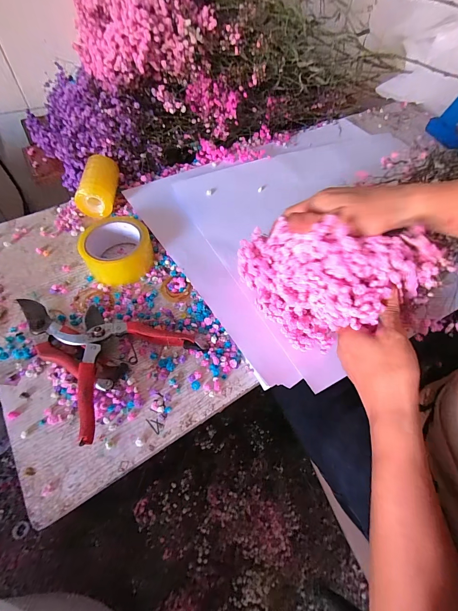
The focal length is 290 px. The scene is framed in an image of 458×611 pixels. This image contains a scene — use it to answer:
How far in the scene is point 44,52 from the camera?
70.0 centimetres

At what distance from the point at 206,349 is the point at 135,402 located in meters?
0.107

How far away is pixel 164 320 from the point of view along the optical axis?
41.4cm

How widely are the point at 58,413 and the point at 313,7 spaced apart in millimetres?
1048

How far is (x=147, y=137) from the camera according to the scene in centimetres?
58.8

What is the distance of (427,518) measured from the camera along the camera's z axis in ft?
0.725

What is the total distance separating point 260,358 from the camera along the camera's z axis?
37.5 cm

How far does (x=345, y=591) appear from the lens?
726 millimetres

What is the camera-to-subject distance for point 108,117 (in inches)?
21.43

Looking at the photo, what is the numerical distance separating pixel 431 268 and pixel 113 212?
0.511 m

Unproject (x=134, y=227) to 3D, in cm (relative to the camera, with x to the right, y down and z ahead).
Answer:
(-15.3, -12.5, 46.4)

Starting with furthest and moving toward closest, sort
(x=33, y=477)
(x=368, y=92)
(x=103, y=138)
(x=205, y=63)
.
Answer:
(x=368, y=92)
(x=205, y=63)
(x=103, y=138)
(x=33, y=477)

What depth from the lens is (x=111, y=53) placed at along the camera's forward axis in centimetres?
54.5

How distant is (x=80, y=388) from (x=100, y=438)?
0.216 ft

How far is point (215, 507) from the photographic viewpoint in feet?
2.227

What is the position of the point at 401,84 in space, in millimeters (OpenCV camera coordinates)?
(505, -649, 845)

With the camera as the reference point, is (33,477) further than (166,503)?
No

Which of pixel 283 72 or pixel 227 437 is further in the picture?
pixel 227 437

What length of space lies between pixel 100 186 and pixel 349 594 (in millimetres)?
1093

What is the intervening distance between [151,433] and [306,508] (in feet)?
2.308

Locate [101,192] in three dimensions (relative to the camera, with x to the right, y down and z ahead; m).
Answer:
(-0.222, -0.197, 0.502)

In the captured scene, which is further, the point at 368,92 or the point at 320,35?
the point at 368,92

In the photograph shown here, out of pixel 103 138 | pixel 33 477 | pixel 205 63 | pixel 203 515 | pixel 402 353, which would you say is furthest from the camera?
pixel 203 515
